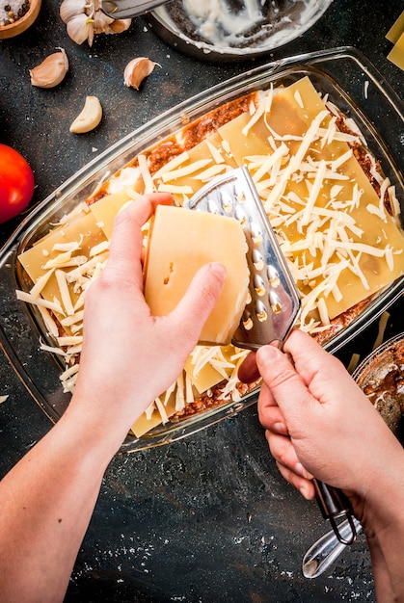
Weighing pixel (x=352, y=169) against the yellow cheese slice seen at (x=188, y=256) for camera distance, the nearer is the yellow cheese slice seen at (x=188, y=256).
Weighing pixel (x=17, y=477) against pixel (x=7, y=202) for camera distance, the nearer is pixel (x=17, y=477).
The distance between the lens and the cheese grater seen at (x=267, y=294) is 21.3 inches.
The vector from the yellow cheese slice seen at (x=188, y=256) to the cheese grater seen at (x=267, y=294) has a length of 2.2 inches.
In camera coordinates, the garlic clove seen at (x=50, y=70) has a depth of 24.5 inches.
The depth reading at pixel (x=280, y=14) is 24.4 inches.
